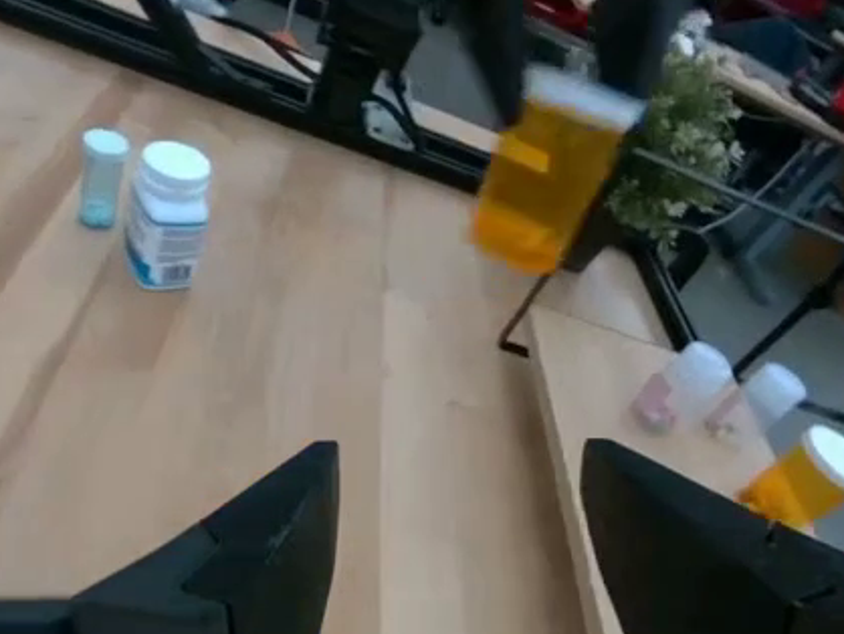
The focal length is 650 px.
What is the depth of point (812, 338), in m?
2.903
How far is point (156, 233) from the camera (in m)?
0.384
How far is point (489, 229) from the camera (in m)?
0.249
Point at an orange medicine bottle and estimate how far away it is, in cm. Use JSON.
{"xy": [558, 150], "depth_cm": 22.7}
